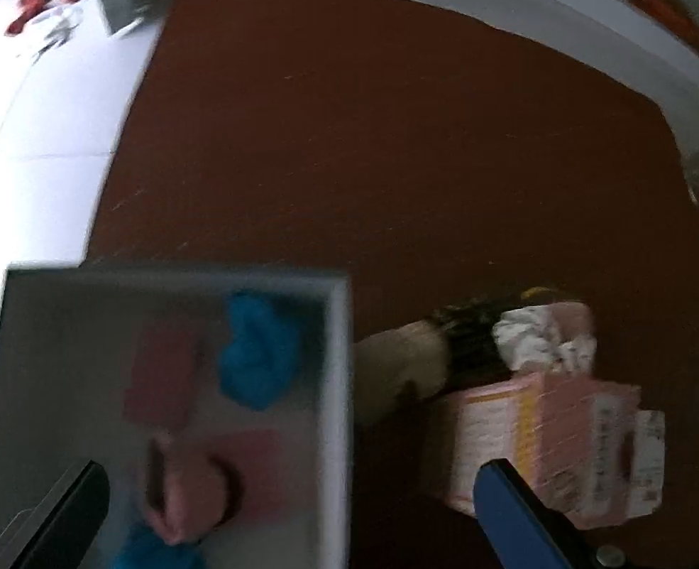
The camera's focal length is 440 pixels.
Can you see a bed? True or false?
false
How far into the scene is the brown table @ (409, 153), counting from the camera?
roughly 15.4 inches
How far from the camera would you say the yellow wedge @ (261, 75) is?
I can't find the yellow wedge in this picture.
